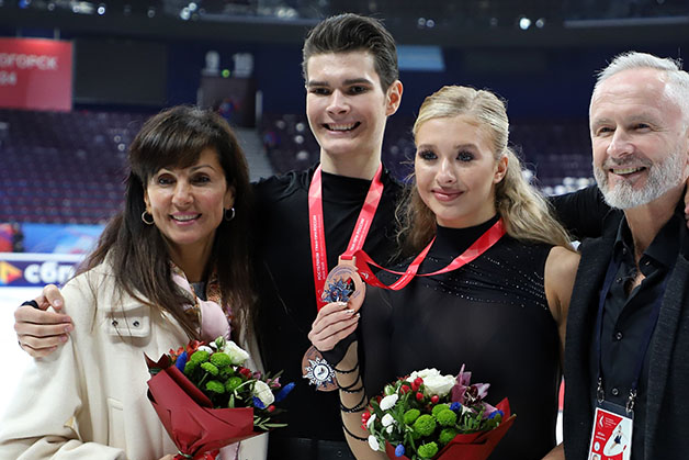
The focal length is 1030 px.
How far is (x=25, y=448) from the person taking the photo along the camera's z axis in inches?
80.7

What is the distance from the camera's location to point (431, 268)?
224 centimetres

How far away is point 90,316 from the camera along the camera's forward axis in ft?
6.98

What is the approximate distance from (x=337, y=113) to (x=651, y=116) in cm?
91

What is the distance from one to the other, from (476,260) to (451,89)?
0.37m

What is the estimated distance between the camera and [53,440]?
2050mm

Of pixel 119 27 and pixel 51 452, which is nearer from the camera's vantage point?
pixel 51 452

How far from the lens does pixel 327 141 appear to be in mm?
2623

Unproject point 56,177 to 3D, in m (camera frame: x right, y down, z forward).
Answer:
(-6.80, -1.24, 25.58)

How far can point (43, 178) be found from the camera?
2542 cm

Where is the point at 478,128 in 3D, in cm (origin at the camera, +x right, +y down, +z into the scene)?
(28, -21, 217)

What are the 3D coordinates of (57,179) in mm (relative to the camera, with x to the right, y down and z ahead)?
(-6757, -1188, 25511)

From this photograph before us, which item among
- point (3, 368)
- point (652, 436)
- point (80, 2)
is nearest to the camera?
point (652, 436)

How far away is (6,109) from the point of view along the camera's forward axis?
26.9 m

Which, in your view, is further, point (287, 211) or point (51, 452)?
point (287, 211)

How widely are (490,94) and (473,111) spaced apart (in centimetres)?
9

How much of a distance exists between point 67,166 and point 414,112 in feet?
28.7

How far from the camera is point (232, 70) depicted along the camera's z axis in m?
28.0

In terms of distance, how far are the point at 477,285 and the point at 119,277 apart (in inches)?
29.3

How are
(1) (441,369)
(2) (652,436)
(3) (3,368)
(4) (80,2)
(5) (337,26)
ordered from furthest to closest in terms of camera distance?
(4) (80,2) > (3) (3,368) > (5) (337,26) > (1) (441,369) > (2) (652,436)

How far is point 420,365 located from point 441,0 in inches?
1049

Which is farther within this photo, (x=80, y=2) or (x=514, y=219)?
(x=80, y=2)

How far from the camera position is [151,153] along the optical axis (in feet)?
7.58
